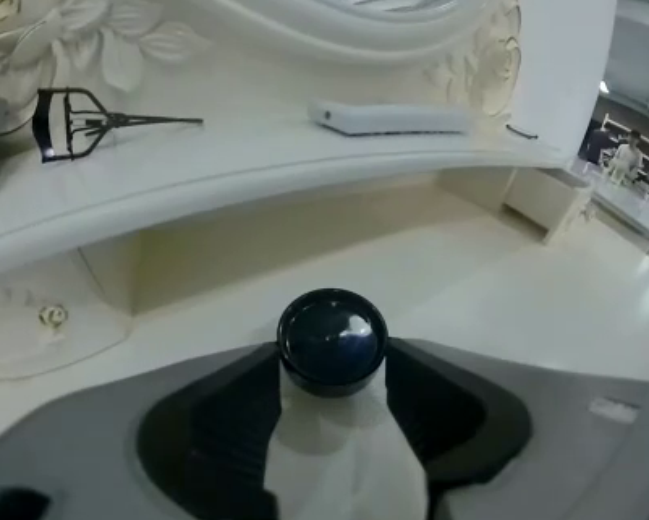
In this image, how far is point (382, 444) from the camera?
102mm

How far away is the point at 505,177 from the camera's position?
0.251m

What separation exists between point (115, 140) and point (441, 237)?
0.899 feet

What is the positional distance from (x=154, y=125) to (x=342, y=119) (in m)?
0.127

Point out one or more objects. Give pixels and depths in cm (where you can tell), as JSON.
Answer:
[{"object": "black-capped bottle", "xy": [330, 337], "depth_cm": 10.1}, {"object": "eyelash curler", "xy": [81, 122]}]

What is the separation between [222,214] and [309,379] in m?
0.179

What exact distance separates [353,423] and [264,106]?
219 millimetres

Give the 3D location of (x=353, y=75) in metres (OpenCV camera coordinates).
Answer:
(0.026, -0.165, 0.181)

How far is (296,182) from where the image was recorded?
0.328 ft

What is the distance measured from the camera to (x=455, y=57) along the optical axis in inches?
8.42

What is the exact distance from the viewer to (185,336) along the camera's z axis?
0.430 ft

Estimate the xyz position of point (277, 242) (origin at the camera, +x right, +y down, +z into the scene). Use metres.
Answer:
(-0.039, -0.014, 0.201)

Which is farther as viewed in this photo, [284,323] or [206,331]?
[206,331]

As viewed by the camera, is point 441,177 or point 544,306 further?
point 441,177

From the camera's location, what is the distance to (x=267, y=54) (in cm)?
14.2

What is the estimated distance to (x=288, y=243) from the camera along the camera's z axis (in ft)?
0.661

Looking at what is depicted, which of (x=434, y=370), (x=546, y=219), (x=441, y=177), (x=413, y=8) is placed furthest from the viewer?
(x=441, y=177)

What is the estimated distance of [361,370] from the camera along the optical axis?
0.095m
